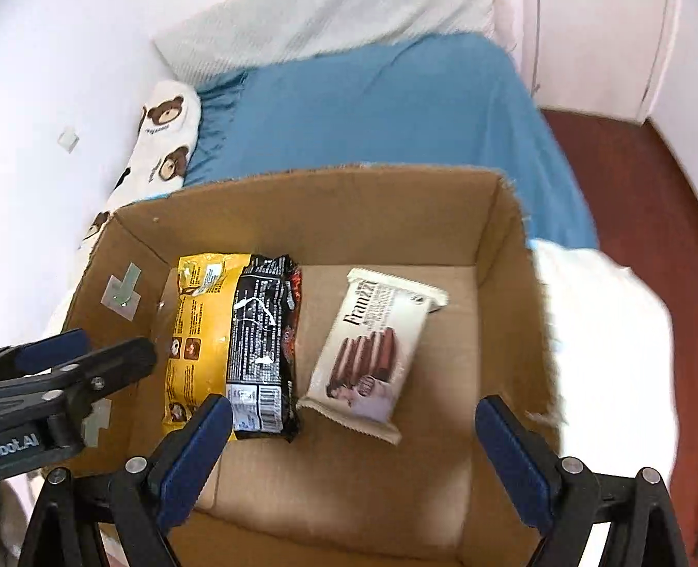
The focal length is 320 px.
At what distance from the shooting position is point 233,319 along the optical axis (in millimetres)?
229

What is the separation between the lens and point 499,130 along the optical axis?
69.7 centimetres

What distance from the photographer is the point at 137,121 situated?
1.033 metres

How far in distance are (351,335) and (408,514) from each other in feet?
0.448

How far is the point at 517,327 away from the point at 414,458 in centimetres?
11.4

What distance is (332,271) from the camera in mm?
277

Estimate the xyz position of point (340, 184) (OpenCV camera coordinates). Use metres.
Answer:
(-0.005, -0.064, 0.200)

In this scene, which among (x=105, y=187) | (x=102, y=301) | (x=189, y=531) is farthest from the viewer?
(x=105, y=187)

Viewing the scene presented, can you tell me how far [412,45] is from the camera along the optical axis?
98.3 centimetres

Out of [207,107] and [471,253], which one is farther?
[207,107]

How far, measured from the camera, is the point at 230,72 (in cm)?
117.6

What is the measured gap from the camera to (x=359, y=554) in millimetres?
167

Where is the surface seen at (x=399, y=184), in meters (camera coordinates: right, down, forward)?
(0.031, -0.062, 0.193)

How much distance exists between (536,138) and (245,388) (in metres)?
0.855

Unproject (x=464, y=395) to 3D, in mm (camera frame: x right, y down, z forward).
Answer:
(83, 79, 209)

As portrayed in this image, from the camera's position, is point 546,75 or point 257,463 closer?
point 257,463

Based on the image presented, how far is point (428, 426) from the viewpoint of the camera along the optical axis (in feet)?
0.667

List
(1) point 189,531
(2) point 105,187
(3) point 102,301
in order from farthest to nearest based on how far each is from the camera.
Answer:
(2) point 105,187 → (3) point 102,301 → (1) point 189,531

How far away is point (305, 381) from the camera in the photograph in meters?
0.236

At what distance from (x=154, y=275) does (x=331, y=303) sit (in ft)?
0.645

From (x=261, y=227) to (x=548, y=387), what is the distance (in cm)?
22.2

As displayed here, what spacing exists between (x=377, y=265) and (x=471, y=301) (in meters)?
0.085

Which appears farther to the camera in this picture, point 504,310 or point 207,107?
point 207,107
